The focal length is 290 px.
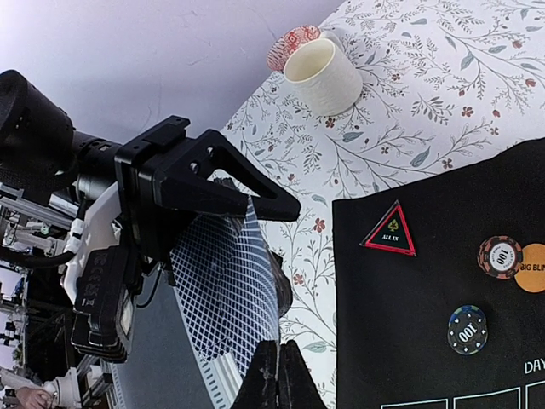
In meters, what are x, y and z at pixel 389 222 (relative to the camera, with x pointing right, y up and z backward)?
(0.135, -0.024, -0.322)

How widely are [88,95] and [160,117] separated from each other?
175mm

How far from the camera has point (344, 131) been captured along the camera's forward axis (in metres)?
0.411

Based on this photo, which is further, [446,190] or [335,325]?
[335,325]

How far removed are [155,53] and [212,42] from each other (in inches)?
4.86

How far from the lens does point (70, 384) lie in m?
0.673

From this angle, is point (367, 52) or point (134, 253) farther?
point (367, 52)

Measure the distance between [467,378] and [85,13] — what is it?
78.8cm

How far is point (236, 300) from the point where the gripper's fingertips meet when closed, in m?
0.044

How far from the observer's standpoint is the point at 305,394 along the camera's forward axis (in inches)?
2.39

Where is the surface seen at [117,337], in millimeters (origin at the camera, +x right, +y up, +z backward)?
(-65, -56, -99)

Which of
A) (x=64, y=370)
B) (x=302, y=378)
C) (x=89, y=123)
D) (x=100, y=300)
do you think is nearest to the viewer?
(x=302, y=378)

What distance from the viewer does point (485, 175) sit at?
0.864 ft

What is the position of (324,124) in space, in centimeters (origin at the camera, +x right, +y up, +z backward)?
(7.9, 12.2, -44.0)

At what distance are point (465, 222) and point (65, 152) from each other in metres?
0.362

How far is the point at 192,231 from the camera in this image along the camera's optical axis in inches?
7.07

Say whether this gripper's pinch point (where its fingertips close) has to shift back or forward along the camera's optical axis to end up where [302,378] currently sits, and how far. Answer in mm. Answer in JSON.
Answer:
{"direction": "back", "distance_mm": 26}

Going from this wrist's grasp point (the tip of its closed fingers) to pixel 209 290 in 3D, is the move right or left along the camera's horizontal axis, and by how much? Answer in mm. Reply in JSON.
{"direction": "left", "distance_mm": 37}

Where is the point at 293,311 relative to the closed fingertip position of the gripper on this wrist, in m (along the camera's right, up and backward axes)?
(0.024, -0.090, -0.268)

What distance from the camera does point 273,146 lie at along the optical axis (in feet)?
1.629

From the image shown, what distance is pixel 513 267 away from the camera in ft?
0.647

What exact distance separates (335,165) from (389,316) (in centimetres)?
21.6

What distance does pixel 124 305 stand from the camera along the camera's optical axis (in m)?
0.117

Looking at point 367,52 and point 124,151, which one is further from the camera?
point 367,52

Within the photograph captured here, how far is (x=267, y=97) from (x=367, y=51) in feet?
0.714

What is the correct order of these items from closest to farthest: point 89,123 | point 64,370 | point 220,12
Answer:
point 220,12, point 89,123, point 64,370

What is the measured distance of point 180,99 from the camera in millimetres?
604
